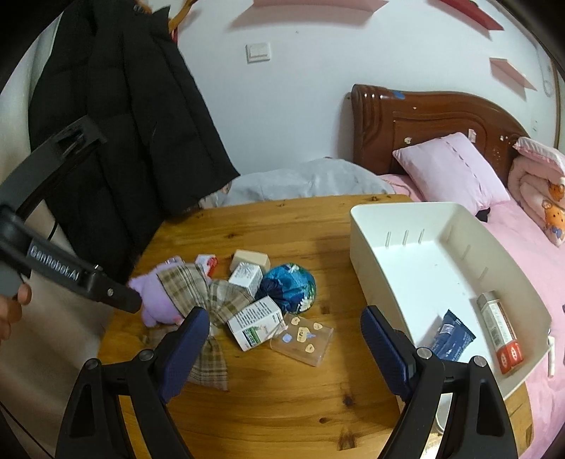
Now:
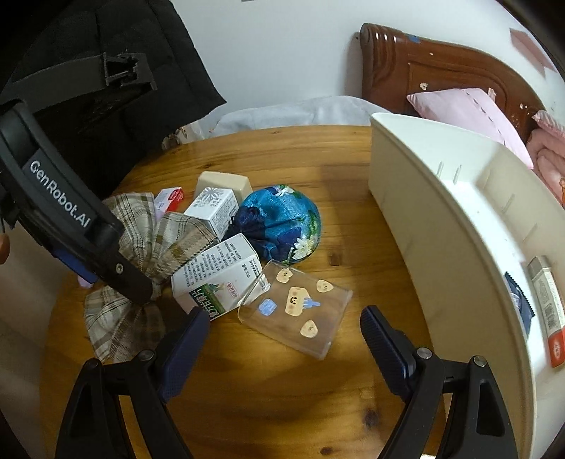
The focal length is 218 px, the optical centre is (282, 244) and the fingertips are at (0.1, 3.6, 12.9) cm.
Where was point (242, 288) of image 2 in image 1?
[271, 328]
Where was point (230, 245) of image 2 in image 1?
[263, 303]
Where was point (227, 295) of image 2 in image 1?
[262, 332]
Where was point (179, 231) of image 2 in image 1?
[227, 293]
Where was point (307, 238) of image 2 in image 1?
[307, 298]
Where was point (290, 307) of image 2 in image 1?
[299, 338]
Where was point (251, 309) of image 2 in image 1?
[278, 340]
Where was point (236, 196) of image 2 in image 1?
[262, 269]
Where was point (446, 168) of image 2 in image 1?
[411, 234]
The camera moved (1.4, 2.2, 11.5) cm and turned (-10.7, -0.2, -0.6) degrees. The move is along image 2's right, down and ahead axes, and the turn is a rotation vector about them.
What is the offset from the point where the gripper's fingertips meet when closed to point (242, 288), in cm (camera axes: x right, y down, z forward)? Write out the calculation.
Match in image 1: (271, 328)
Lens distortion: small
Corrected for the turn = (271, 328) rotated by (10.7, 0.2, 0.6) degrees = (272, 284)
Shift in x = 272 - 242 = 30 px
Pixels from centre = 272 - 282 = -10 px
Depth = (focal length × move right - pixels from centre × move ahead) / shift = (218 × 1.4 - (-10) × 11.5) / 30 = (305.2 - (-115)) / 30 = 420.2 / 30 = 14.0 cm
Right of the camera = (x - centre x) × depth / focal length = (242 - 282) × 14.0 / 218 = -2.6 cm
Down from the camera = (y - centre y) × depth / focal length = (288 - 244) × 14.0 / 218 = 2.8 cm
Offset = (right, down, depth) - fingertips = (-2.6, 2.8, 14.0) - (0.1, 3.6, 12.9) = (-2.7, -0.8, 1.1) cm
Would closing now pinch that exact spot? maybe
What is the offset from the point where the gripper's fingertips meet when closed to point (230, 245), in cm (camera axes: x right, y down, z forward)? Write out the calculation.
Match in image 1: (263, 303)
Lens distortion: small
Corrected for the turn = (263, 303) rotated by (10.7, 0.2, 0.6) degrees = (264, 261)
Shift in x = 264 - 230 = 34 px
Pixels from centre = 264 - 282 = -18 px
Depth = (focal length × move right - pixels from centre × move ahead) / shift = (218 × 1.4 - (-18) × 11.5) / 34 = (305.2 - (-207)) / 34 = 512.2 / 34 = 15.1 cm
Right of the camera = (x - centre x) × depth / focal length = (230 - 282) × 15.1 / 218 = -3.6 cm
Down from the camera = (y - centre y) × depth / focal length = (245 - 244) × 15.1 / 218 = 0.1 cm
Offset = (right, down, depth) - fingertips = (-3.6, 0.1, 15.1) - (0.1, 3.6, 12.9) = (-3.7, -3.5, 2.2) cm
Would closing now pinch that exact spot? no
